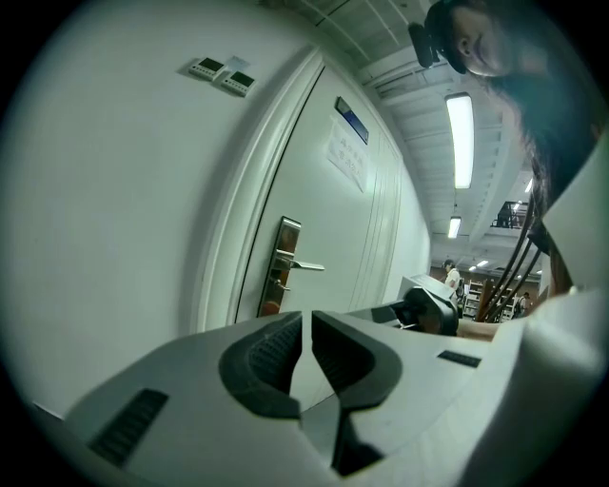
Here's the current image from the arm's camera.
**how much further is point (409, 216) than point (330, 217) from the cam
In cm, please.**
roughly 82.8 cm

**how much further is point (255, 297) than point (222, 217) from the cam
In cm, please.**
roughly 9.4 cm

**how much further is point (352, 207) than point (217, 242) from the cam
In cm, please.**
roughly 33.6 cm

